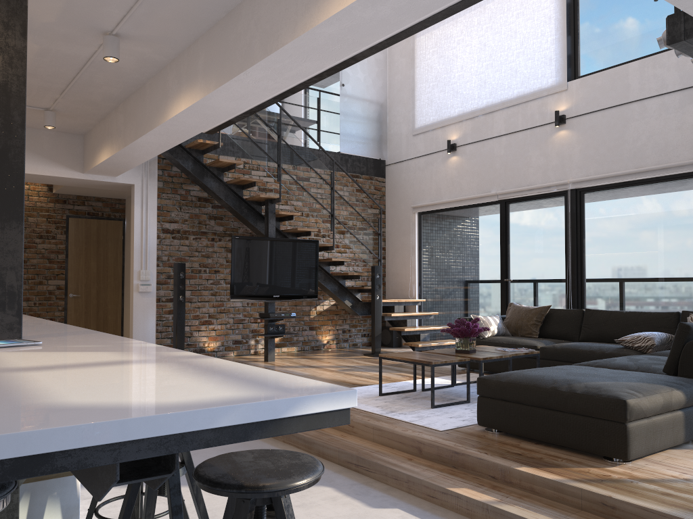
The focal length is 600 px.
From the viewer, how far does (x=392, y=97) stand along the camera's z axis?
9.49m

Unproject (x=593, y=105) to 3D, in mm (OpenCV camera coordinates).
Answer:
(2755, -1823, 6703)

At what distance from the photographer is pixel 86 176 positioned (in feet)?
22.7

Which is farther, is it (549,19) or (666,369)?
(549,19)

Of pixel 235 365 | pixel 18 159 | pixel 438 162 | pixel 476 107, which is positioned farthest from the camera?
pixel 438 162

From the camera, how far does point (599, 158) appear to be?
6634 millimetres

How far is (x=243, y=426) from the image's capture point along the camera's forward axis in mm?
1065

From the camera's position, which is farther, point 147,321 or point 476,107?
point 476,107

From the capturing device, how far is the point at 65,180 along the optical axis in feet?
22.8

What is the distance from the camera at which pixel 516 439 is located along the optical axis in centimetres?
359

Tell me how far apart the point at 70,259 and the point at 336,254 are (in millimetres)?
3758

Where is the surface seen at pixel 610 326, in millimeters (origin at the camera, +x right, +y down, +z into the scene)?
(2607, 568, 5936)

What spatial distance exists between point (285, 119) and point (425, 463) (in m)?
6.28

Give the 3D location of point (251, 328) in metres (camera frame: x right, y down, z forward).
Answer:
(-1.28, 0.80, 8.11)

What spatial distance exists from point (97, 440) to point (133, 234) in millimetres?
6719

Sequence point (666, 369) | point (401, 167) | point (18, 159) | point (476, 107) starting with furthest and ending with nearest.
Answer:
point (401, 167) > point (476, 107) > point (666, 369) > point (18, 159)

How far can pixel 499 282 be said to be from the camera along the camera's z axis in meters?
7.80

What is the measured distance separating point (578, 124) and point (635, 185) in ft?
3.25

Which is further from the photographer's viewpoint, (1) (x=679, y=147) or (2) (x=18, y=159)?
(1) (x=679, y=147)

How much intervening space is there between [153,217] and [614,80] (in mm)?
5520

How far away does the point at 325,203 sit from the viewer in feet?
25.3

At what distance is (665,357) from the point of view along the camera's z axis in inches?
181

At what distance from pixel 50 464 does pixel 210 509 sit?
2326 millimetres
